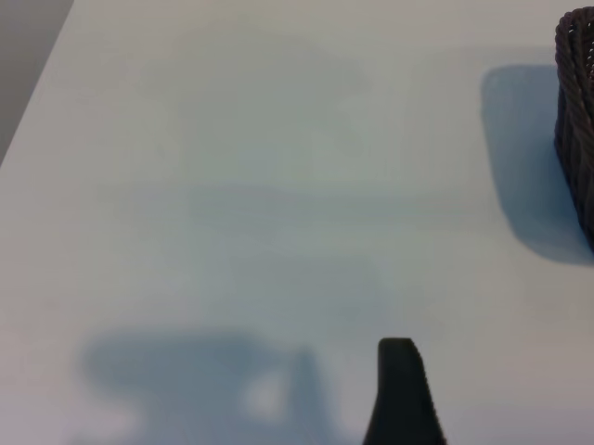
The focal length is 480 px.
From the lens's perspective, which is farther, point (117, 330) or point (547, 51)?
point (547, 51)

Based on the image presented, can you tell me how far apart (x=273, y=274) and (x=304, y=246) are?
0.095 feet

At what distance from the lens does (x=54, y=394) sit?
0.855ft

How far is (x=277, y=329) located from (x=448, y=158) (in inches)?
7.08

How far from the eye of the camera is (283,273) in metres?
0.302

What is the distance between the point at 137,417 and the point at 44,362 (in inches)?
2.53

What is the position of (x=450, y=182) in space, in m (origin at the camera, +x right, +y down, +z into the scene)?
(0.106, -0.020, 0.345)

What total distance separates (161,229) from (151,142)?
80 mm

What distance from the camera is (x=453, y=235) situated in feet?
1.047

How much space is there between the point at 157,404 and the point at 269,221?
5.10 inches

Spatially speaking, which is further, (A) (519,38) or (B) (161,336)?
(A) (519,38)

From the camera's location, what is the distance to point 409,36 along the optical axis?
1.432 ft

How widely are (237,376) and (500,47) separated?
35.7 centimetres

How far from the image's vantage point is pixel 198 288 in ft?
0.971

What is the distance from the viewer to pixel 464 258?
310 millimetres

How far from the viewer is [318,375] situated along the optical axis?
268 mm

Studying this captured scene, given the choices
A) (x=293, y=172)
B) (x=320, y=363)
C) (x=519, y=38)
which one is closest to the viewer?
(x=320, y=363)

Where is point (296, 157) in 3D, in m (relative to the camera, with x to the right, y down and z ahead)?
(-0.005, -0.040, 0.356)

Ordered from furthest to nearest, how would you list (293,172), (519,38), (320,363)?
(519,38) → (293,172) → (320,363)

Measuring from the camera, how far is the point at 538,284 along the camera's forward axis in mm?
301

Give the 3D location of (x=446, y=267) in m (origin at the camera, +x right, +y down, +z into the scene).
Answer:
(0.092, 0.037, 0.306)

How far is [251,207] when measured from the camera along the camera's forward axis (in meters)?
0.330

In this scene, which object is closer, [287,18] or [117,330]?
[117,330]
